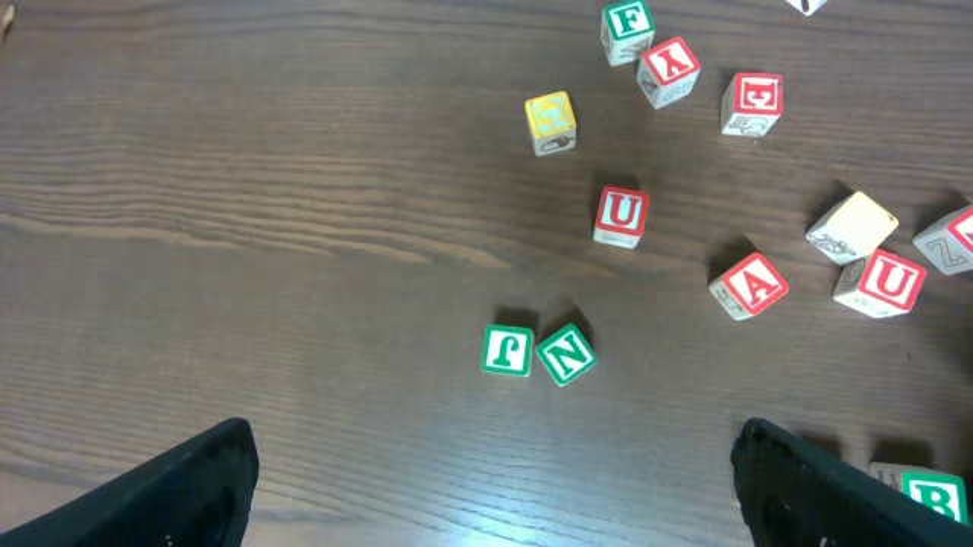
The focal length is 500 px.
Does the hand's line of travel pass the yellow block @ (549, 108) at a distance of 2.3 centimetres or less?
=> no
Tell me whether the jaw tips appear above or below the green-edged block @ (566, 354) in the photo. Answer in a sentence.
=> The jaw tips appear below the green-edged block @ (566, 354) in the photo.
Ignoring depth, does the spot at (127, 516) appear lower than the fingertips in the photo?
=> Yes.
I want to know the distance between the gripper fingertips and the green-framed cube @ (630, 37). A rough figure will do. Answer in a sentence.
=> The straight-line distance between the gripper tips and the green-framed cube @ (630, 37) is 34 centimetres.
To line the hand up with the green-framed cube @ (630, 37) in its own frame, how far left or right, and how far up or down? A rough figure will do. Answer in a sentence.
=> The alignment correction needed for the green-framed cube @ (630, 37) in gripper coordinates is 10 centimetres to the right and 7 centimetres up.
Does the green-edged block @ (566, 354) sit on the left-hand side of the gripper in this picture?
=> no
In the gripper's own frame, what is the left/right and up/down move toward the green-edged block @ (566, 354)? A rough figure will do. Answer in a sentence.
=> The in-plane displacement from the gripper axis to the green-edged block @ (566, 354) amounts to 5 centimetres to the right and 11 centimetres down.
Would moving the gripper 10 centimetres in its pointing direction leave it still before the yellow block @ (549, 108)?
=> yes
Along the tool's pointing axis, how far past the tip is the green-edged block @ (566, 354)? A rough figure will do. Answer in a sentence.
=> The axial distance from the jaws to the green-edged block @ (566, 354) is 18 centimetres.
